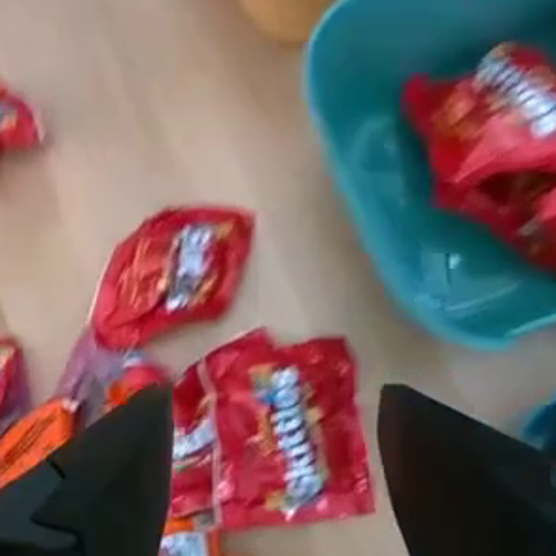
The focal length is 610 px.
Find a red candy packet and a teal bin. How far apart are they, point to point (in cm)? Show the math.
Red candy packet: pixel (173, 273), depth ≈ 28.4 cm
Teal bin: pixel (420, 19), depth ≈ 25.5 cm
Difference across the image ≈ 14.9 cm
Depth difference = 28.4 - 25.5 = 2.9 cm
Distance = sqrt(difference across the image^2 + depth difference^2) = sqrt(14.9^2 + 2.9^2) = 15.2 cm
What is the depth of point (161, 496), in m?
0.091
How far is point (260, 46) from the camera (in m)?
0.320
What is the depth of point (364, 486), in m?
0.269
